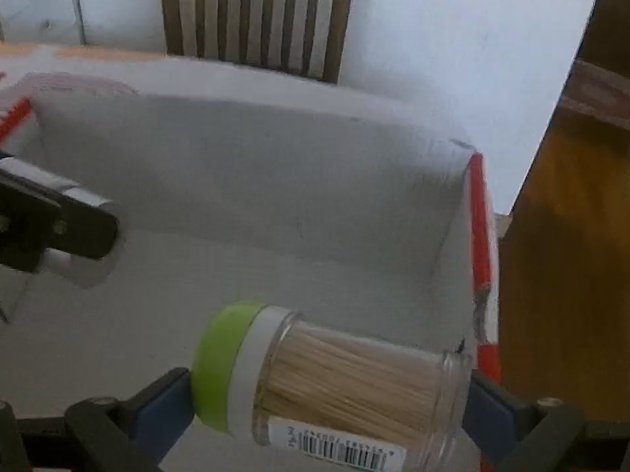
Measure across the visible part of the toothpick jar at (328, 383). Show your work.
Physical size: about 3.3 cm
Edge pixels: (309, 457), (342, 332)
Size in pixels = sqrt((342 - 309)^2 + (457 - 332)^2) = 129 px
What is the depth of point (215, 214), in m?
0.322
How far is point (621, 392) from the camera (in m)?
1.158
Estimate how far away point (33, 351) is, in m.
0.266
